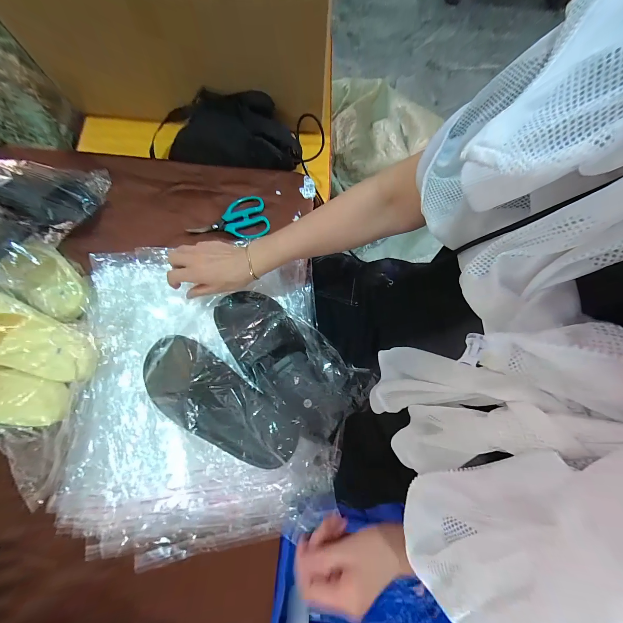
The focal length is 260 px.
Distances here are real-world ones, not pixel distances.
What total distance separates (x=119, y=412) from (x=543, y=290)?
54.1 centimetres

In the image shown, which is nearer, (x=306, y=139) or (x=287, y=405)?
(x=287, y=405)

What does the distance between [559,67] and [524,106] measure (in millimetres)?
38

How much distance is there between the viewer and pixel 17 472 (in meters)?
0.402

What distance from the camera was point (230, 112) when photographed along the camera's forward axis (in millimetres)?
515

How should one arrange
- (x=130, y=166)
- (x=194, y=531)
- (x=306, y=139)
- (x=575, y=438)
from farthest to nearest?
1. (x=306, y=139)
2. (x=130, y=166)
3. (x=194, y=531)
4. (x=575, y=438)

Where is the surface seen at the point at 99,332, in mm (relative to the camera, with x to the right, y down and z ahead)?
(-350, 34, 433)

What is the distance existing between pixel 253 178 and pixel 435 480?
551mm

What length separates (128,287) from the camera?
44.0 cm

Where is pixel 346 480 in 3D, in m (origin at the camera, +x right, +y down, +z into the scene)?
(0.058, 0.285, 0.442)

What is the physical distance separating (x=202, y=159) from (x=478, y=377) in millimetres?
645

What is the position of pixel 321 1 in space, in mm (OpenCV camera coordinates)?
(15, -463, 392)

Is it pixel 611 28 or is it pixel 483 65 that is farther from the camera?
pixel 483 65

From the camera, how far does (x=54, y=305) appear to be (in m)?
0.445

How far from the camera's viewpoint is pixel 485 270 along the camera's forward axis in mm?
166

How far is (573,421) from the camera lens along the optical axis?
127mm

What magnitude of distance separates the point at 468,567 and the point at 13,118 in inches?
40.81

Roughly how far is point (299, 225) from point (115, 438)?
431 millimetres

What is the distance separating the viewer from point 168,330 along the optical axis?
1.456 feet

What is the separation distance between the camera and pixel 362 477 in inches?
17.21

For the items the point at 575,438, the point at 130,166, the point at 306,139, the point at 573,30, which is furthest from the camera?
the point at 306,139

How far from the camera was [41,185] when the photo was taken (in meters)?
0.462

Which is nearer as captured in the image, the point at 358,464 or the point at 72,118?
the point at 358,464
